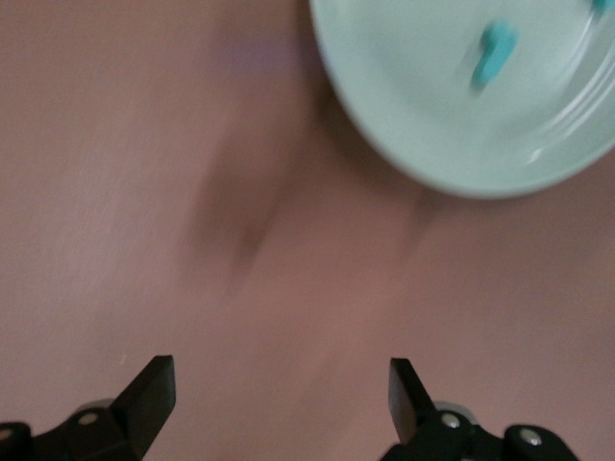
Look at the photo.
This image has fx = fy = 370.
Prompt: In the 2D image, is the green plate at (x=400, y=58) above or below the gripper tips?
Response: above

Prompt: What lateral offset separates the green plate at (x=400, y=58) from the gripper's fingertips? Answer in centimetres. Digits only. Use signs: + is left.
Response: -5.6

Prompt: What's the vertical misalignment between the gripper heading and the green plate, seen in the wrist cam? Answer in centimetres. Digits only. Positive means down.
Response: -14.3

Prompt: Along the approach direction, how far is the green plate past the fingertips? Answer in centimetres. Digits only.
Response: 3.6

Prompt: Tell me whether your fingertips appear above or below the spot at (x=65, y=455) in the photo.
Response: above

